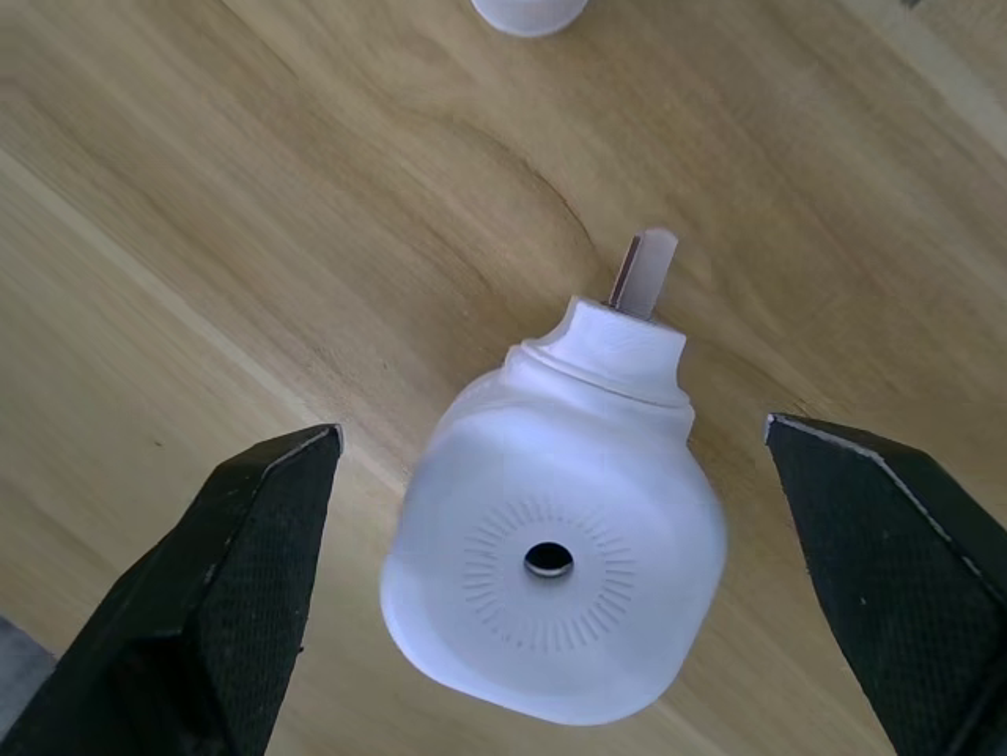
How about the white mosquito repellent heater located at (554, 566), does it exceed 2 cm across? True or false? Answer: True
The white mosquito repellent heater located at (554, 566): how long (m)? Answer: Somewhere around 0.09 m.
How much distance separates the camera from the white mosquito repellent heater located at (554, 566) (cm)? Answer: It's roughly 9 cm from the lens.
